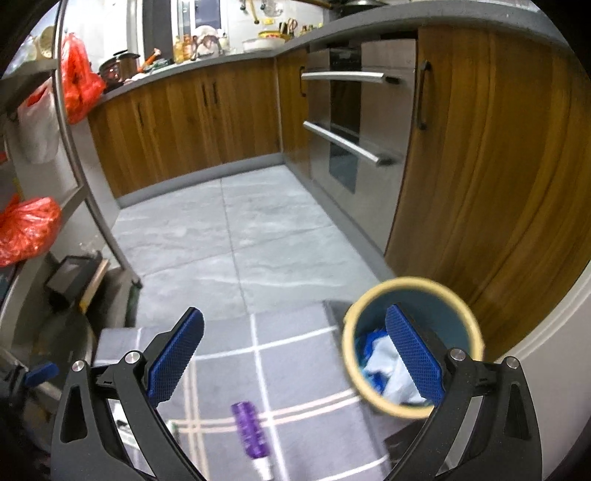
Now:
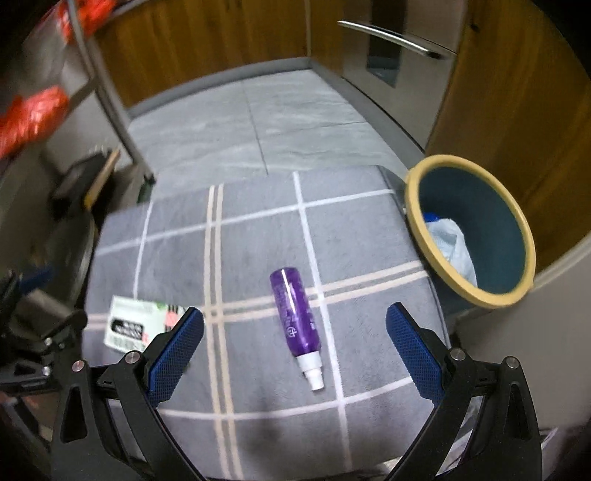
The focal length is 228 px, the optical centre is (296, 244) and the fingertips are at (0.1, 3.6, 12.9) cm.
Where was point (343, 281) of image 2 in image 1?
[288, 408]
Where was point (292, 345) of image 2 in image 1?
[248, 452]
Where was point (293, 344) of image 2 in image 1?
[249, 451]
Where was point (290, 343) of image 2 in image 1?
[247, 450]
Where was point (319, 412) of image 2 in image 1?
out of view
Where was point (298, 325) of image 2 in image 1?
[251, 441]
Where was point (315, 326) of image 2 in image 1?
[264, 440]
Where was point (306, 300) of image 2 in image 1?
[258, 424]
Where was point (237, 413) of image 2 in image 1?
out of view
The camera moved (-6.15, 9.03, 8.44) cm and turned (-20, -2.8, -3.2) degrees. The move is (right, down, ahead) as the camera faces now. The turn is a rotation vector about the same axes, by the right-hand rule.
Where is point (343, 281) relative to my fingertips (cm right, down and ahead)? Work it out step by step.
Same point in image 1: (288, 408)
Lens distortion: too large to triangulate
Estimated depth ≈ 25.1 cm
Right of the camera = (x − centre x) × depth ÷ focal length = (343 − 296) × 25.1 ÷ 228 = 5.2 cm
Down from the camera = (y − centre y) × depth ÷ focal length = (281 − 244) × 25.1 ÷ 228 = 4.1 cm
From the fingertips = (right, down, depth) − fingertips = (5.2, 4.1, 25.1) − (0.1, 3.6, 12.9) = (5.1, 0.5, 12.2) cm
Between the fingers? no
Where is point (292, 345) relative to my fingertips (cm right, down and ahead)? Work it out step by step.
Same point in image 1: (248, 452)
Lens distortion: too large to triangulate
Estimated depth ≈ 19.9 cm
Right of the camera ≈ -0.4 cm
Down from the camera ≈ 9.4 cm
From the fingertips = (right, down, depth) − fingertips = (-0.4, 9.4, 19.9) − (0.1, 3.6, 12.9) = (-0.5, 5.8, 7.0) cm
Between the fingers? no
